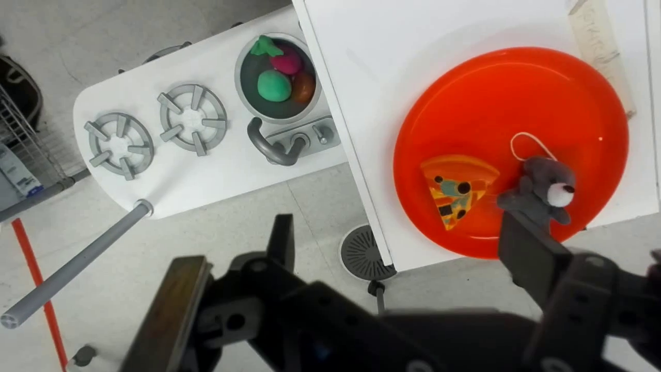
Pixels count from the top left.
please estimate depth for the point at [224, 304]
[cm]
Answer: 11.0 centimetres.
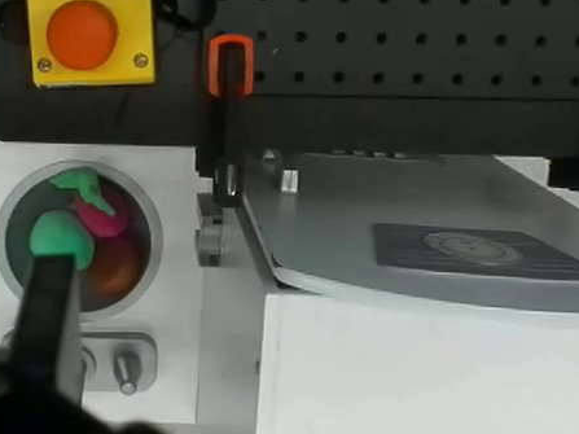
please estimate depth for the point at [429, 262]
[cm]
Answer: 57.7 centimetres.
